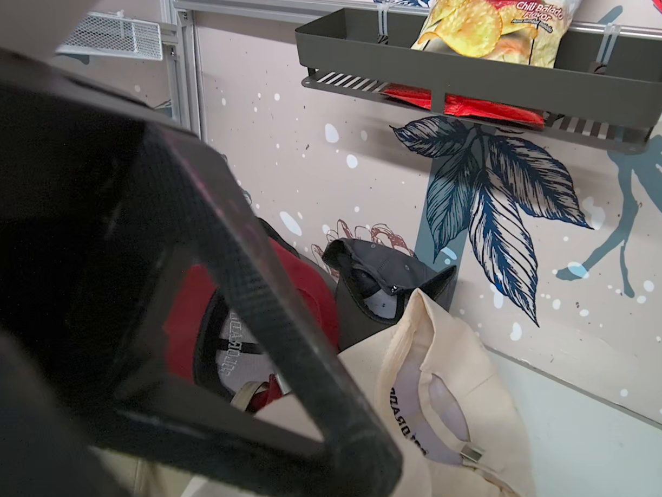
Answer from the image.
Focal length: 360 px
Is the camera more than 30 cm away from point [356, 197]?
Yep
How far is point [334, 231] from where the picture was taken? In centimetres, please.
73.1 cm
Depth-wise, which is further back, point [146, 53] or point [607, 128]?
Point [146, 53]
Point [146, 53] is how far from point [607, 128]? In centimetres, please.
70.3 cm
From this vantage point, how far off is point [528, 449]? In centimetres, please.
37.0 cm
At what distance from the camera does point [535, 65] appear? In centimetres, please.
30.1 cm
What is the Euclidean distance between point [535, 65] and point [356, 197]? In centimetres, please.
40.7 cm
What's the camera's distance to point [622, 60]? In centimetres, please.
34.5 cm
